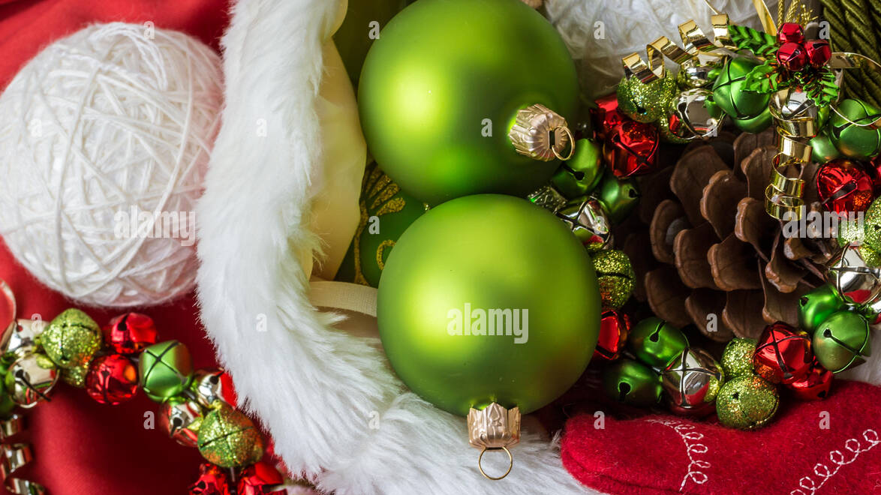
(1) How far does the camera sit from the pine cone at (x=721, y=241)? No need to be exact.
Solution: The pine cone at (x=721, y=241) sits about 31 cm away.
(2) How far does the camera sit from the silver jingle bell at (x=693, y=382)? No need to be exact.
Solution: The silver jingle bell at (x=693, y=382) sits about 30 cm away.
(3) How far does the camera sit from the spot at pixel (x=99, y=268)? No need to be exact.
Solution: The spot at pixel (x=99, y=268) sits about 33 cm away.
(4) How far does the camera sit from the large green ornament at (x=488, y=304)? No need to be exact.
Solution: The large green ornament at (x=488, y=304) sits about 27 cm away.
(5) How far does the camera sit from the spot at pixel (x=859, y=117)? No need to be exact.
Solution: The spot at pixel (x=859, y=117) sits about 27 cm away.
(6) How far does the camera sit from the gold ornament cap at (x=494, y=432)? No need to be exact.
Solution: The gold ornament cap at (x=494, y=432) sits about 27 cm away.
